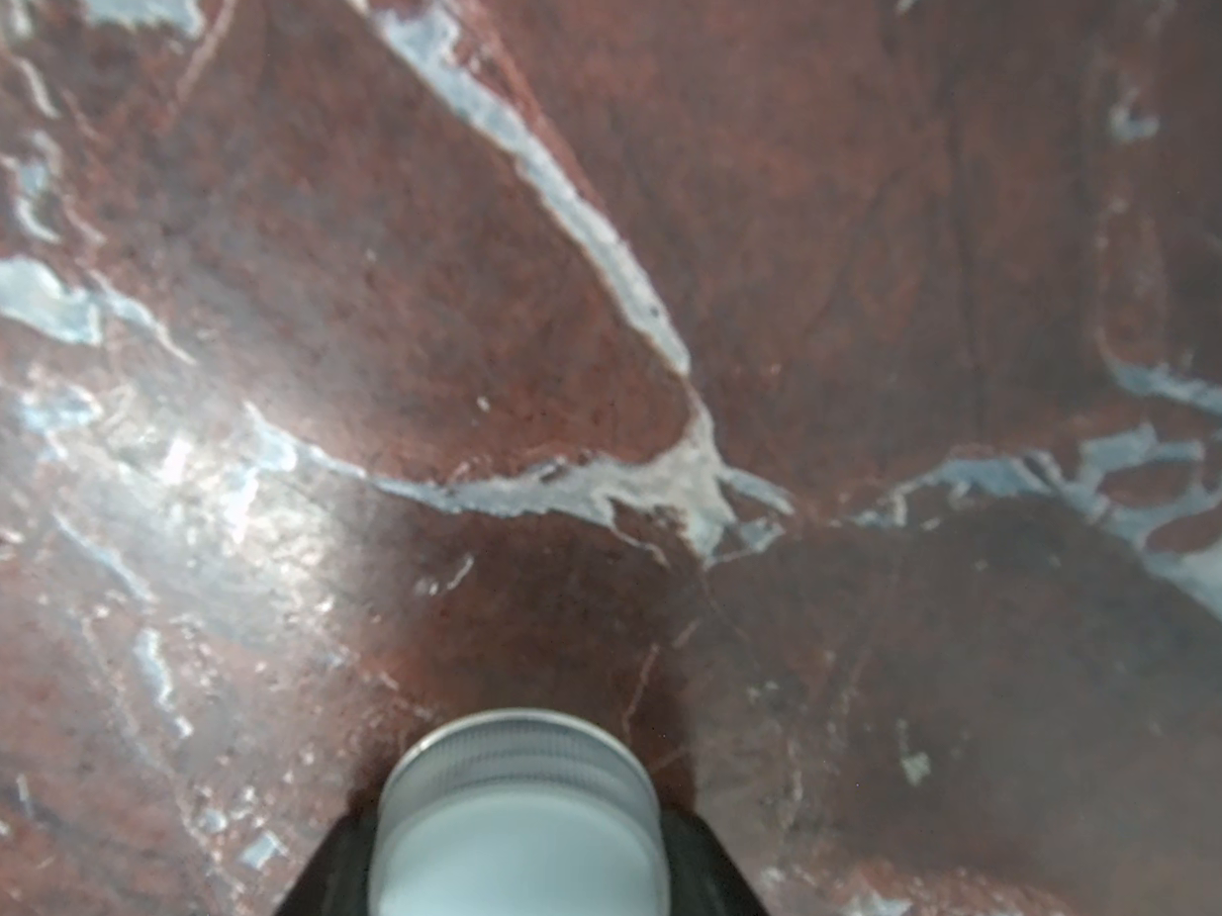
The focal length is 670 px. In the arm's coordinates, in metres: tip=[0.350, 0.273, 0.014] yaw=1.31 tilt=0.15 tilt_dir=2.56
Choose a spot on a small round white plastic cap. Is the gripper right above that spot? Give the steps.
Small round white plastic cap: at (521, 870)
Where the gripper would land: (525, 848)
Gap right in the image: about -0.001 m
Gap up in the image: about 0.009 m, ignoring height (the point only appears below the landing spot because of the viewpoint)
Image right, in the arm's axes = (cos(yaw), sin(yaw)) = (cos(1.31), sin(1.31)) = (0.258, 0.966)
Image up, in the arm's axes = (-sin(yaw), cos(yaw)) = (-0.966, 0.258)
Move = gap right * image right + gap up * image up = -0.001 * (0.258, 0.966) + 0.009 * (-0.966, 0.258) = (-0.009, 0.001) m
New position = tip + move = (0.350, 0.273) + (-0.009, 0.001) = (0.341, 0.274) m
Distance to move = sqrt((-0.009)^2 + 0.001^2) = 0.009 m
Lined up (within 0.02 m)? 0.009 < 0.02, so yes
